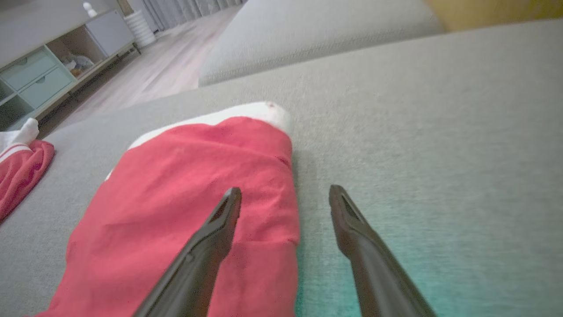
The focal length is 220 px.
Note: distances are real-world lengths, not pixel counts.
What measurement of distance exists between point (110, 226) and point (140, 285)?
4.0 centimetres

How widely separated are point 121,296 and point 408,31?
0.563 metres

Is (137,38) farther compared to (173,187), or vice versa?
(137,38)

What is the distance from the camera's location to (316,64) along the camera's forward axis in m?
0.276

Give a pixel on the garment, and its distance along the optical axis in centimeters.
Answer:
(184,198), 11.5 centimeters

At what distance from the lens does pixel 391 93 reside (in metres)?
0.194

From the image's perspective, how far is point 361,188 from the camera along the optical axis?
0.139m

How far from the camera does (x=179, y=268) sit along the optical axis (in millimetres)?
66

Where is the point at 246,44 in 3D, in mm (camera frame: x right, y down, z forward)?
(-83, -311, 508)

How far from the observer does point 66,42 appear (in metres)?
2.009

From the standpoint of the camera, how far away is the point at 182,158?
0.122m

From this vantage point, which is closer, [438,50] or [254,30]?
[438,50]

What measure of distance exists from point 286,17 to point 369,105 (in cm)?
48.6

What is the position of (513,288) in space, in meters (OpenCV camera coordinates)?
(0.104, 0.050, 0.091)

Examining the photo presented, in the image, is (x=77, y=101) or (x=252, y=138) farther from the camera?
(x=77, y=101)

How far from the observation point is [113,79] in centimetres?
215.5

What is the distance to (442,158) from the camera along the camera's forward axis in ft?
0.455
